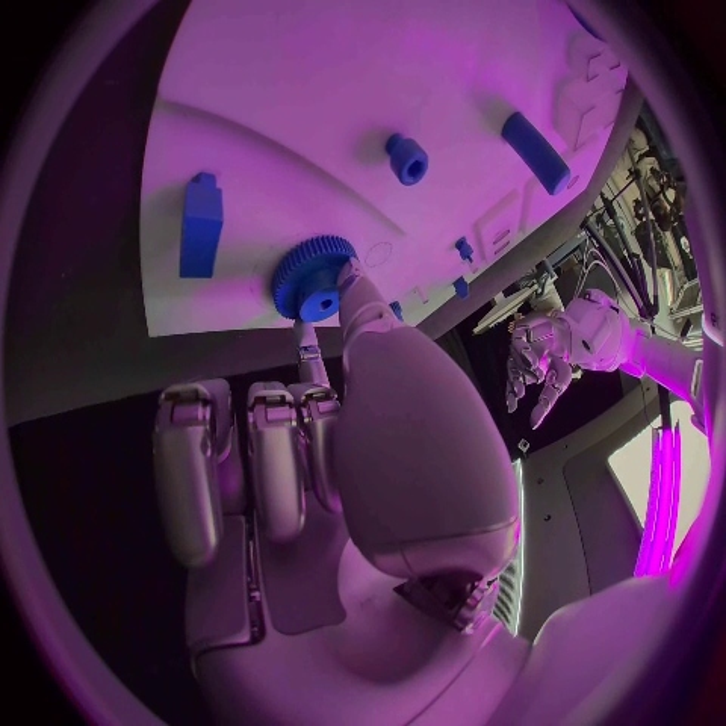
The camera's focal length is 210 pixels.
Operator: Could you figure out which of the wheel and the spot at (245, 170) is farther away? Answer in a sentence.
Robot: Given the wheel and the spot at (245, 170), the farther one from the lens is the wheel.
Operator: Where in the image can you see a blue block?
Robot: (198, 223)
